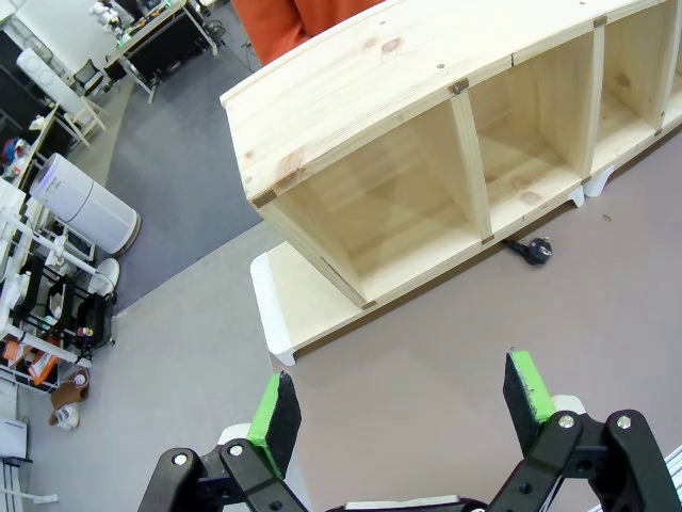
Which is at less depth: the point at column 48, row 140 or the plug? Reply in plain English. The plug is closer.
